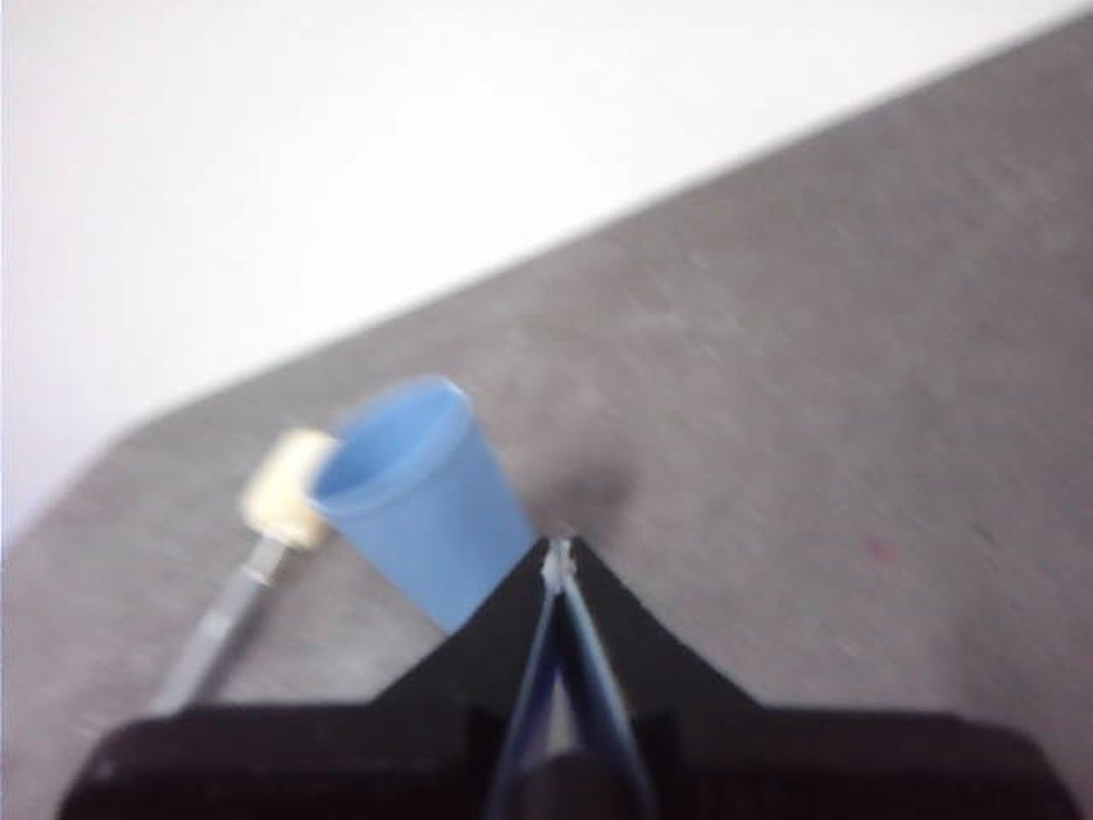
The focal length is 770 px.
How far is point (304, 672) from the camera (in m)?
0.413
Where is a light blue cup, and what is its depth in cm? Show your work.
Location: (412, 487)
Edge pixels: (371, 559), (485, 439)
Size in pixels = √((485 - 371)² + (559 - 439)²) = 166 px
True size ≈ 6.9 cm
Distance = focal length × true size / size in pixels = 770 × 6.9 / 166 = 32.0 cm
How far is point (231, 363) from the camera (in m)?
0.969
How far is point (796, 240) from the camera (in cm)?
54.0
